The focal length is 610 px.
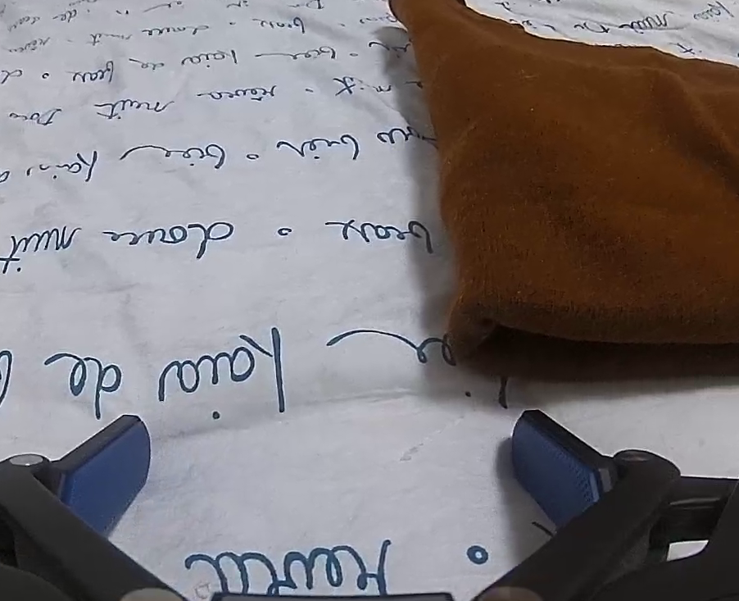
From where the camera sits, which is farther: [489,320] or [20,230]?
[20,230]

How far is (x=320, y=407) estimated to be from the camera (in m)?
0.160

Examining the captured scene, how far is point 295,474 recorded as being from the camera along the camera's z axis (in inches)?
5.70

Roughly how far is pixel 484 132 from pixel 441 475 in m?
0.113

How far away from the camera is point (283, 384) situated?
0.540 ft

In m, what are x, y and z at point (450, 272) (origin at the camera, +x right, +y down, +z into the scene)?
(0.027, -0.009, 0.202)

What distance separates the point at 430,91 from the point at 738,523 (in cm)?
21.5

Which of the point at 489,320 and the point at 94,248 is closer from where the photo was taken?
the point at 489,320

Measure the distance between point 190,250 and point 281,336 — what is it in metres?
0.058

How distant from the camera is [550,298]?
0.153 m

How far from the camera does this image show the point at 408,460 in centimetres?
14.9

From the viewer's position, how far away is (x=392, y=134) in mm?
279

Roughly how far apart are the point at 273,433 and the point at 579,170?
119 mm

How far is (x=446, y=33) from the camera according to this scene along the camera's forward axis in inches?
10.94

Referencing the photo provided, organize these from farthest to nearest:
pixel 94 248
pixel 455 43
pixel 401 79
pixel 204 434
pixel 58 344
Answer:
pixel 401 79, pixel 455 43, pixel 94 248, pixel 58 344, pixel 204 434

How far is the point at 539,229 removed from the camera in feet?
0.545

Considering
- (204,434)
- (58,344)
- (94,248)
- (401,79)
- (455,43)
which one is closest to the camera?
(204,434)

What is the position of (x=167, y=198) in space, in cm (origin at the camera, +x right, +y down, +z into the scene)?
(-8.3, -4.2, 24.1)

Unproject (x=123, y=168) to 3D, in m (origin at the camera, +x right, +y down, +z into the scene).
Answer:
(-0.112, -0.060, 0.260)

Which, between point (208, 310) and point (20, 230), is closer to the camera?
point (208, 310)

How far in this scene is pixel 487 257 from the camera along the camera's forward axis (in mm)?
161

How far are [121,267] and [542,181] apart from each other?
0.471ft

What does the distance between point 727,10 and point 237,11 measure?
1.525ft
